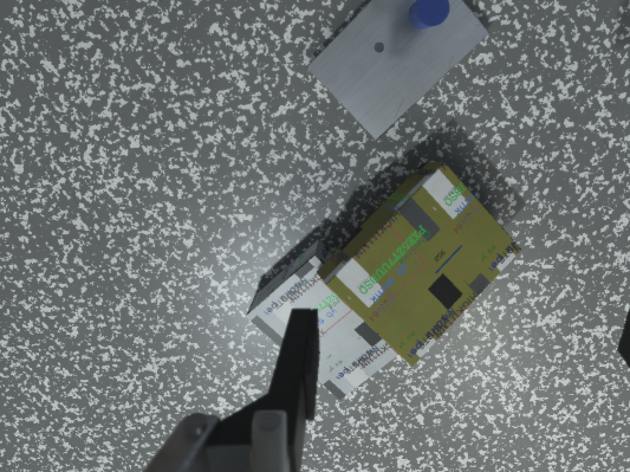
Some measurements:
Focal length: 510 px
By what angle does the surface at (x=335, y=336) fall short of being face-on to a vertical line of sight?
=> 0 deg
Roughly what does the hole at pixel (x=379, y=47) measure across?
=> 0.5 centimetres
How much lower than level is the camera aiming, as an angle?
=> 69 deg
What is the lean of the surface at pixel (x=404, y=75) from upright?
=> 90 deg
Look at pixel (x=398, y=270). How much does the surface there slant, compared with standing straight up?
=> 71 deg
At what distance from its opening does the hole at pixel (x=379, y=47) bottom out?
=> 0.7 centimetres
